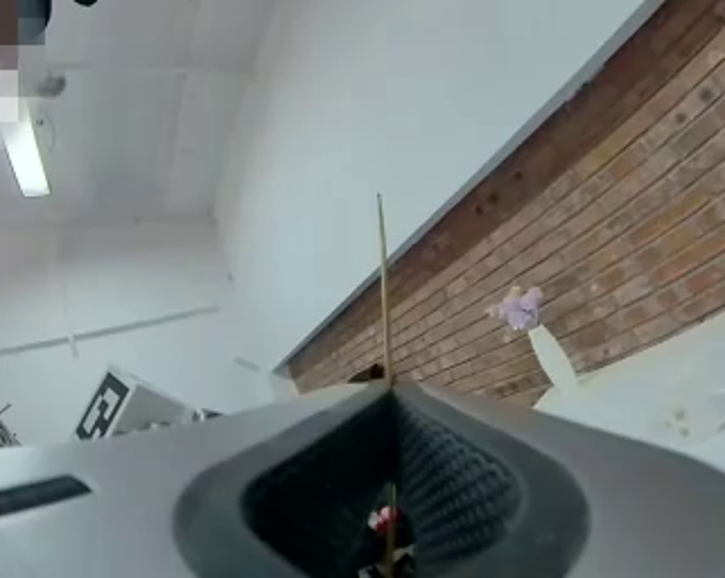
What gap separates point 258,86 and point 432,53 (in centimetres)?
148.5

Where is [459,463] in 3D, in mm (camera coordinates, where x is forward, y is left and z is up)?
(84, -24, -46)

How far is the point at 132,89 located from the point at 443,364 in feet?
8.105

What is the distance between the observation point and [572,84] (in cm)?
66.0

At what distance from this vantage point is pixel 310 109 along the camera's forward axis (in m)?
1.520

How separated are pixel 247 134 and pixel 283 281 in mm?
1085

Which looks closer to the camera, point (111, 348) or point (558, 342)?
point (558, 342)

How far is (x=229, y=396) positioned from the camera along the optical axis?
2.653 metres

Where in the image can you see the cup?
(710, 414)

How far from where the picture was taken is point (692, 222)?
610 mm

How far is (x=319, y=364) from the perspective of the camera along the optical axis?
2.377m

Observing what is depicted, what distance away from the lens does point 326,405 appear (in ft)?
0.326

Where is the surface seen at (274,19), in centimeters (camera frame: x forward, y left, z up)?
(163.1, 57.0, 159.4)

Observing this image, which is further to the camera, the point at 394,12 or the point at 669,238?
the point at 394,12

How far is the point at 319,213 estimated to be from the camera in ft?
5.420

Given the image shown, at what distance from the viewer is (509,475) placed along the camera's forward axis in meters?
0.068

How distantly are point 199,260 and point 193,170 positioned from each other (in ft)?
2.747

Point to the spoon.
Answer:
[380, 294]

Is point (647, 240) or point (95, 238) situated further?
point (95, 238)
